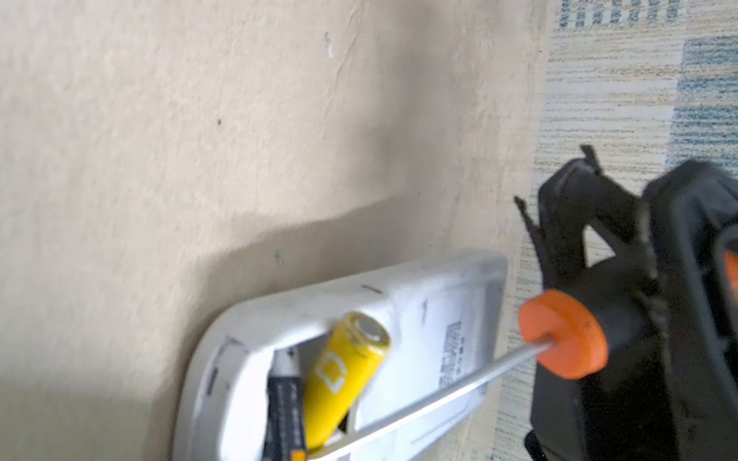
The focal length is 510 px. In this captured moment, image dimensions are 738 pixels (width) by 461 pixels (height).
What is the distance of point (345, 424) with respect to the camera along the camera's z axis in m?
0.122

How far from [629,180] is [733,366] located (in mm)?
489

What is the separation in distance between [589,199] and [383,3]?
0.251ft

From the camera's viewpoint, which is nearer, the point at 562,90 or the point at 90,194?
the point at 90,194

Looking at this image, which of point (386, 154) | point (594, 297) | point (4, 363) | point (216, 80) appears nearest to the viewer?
point (4, 363)

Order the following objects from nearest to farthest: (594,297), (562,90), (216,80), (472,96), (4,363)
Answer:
(4,363)
(216,80)
(594,297)
(472,96)
(562,90)

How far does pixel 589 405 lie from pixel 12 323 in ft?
0.506

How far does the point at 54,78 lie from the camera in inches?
2.34

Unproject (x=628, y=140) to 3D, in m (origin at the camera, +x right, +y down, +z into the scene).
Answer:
(0.230, -0.081, 0.592)

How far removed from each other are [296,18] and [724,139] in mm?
550

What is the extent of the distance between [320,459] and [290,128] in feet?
0.225

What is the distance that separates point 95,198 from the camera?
6.9cm

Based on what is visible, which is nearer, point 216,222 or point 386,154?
point 216,222

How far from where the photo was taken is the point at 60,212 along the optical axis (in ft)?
0.206

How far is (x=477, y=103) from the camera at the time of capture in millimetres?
305

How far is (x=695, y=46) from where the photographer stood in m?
0.575

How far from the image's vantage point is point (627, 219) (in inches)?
6.48

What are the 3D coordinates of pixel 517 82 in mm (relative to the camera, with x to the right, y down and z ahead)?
(97, -100, 416)

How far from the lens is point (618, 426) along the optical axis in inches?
6.95

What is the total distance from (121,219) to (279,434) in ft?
0.164

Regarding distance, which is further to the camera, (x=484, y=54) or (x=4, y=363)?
(x=484, y=54)

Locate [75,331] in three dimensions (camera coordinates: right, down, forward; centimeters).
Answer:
(-4.4, 1.4, 6.8)

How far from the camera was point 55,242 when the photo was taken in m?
0.063
